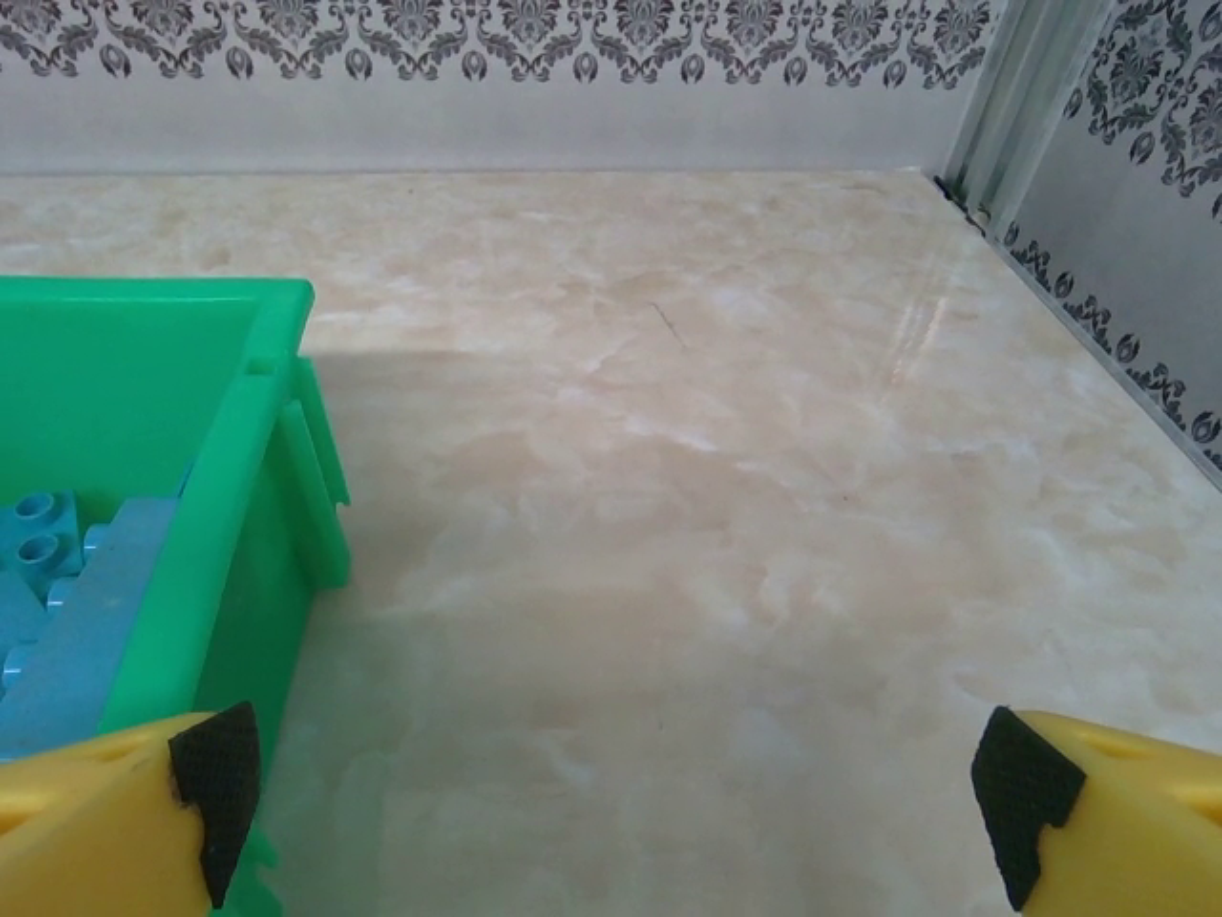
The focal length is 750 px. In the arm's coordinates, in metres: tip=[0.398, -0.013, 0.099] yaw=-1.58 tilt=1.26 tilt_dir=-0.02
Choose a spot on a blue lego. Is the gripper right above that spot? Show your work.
Blue lego: at (62, 677)
Where the gripper would land: below the picture
Offset right in the picture: about -0.090 m
Offset up in the picture: about 0.021 m
Picture right, in the arm's axes = (cos(yaw), sin(yaw)) = (cos(-1.58), sin(-1.58)) = (-0.009, -1.000)
Picture up, in the arm's axes = (-sin(yaw), cos(yaw)) = (1.000, -0.009)
Move = offset right * picture right + offset up * picture up = -0.090 * (-0.009, -1.000) + 0.021 * (1.000, -0.009) = (0.022, 0.090) m
New position = tip + move = (0.398, -0.013) + (0.022, 0.090) = (0.420, 0.077) m
Distance to move = sqrt(0.022^2 + 0.090^2) = 0.093 m
Lined up (within 0.02 m)? 0.093 >= 0.02, so no
